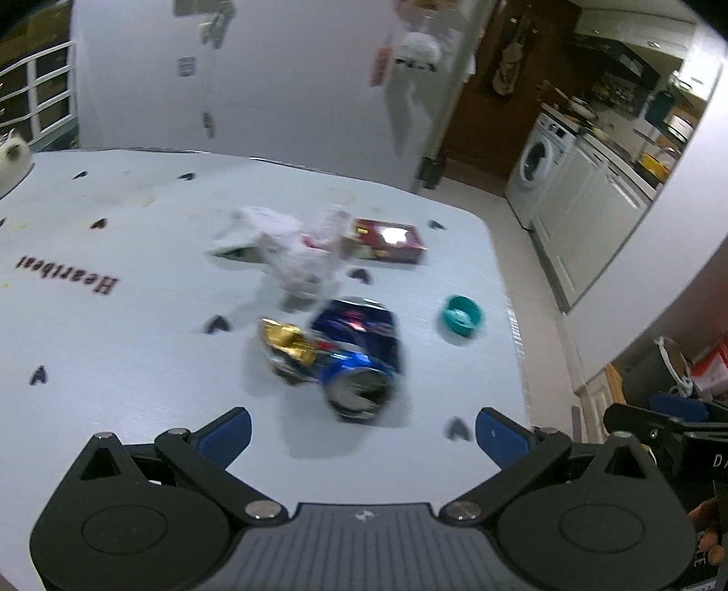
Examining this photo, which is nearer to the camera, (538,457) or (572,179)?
(538,457)

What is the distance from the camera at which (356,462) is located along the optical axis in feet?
0.89

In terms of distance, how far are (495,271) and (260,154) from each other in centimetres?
69.6

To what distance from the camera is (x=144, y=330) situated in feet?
0.97

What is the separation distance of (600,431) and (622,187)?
3.872ft

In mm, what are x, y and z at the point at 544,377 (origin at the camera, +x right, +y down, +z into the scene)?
(832, 211, 1400)

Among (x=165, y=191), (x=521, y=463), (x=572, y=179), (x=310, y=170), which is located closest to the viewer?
(x=521, y=463)

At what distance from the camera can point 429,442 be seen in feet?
0.97

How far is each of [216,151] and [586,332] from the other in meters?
1.71

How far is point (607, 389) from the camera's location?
1.18m

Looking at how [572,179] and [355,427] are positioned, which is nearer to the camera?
[355,427]

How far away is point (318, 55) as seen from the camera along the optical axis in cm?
58.8

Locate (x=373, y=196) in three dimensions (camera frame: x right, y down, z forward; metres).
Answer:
(0.016, -0.224, 0.534)

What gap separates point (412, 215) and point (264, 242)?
0.29 metres

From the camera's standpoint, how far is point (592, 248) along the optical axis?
4.780 ft

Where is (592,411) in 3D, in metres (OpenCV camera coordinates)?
(1.024, 0.358, 1.240)

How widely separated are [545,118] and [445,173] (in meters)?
0.97

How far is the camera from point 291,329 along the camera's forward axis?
309 millimetres

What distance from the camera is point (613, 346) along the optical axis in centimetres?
119.7

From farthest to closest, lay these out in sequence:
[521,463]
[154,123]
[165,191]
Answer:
[154,123] > [165,191] > [521,463]

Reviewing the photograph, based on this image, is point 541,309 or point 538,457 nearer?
point 538,457

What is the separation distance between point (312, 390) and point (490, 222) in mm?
2228

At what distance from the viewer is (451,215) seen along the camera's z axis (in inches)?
21.82
